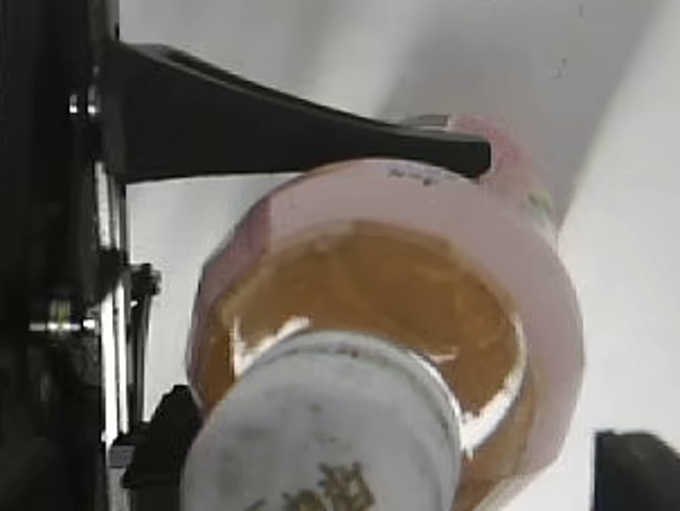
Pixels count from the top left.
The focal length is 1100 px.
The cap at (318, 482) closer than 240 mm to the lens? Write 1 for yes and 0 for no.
1
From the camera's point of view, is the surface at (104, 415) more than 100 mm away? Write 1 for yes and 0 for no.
1
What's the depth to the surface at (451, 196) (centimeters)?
The depth is 16.1 cm.
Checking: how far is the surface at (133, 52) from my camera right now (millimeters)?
185 mm, roughly.
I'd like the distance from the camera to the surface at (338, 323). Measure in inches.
It's 5.7 in away.
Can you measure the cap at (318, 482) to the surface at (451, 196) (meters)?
Just about 0.062 m.
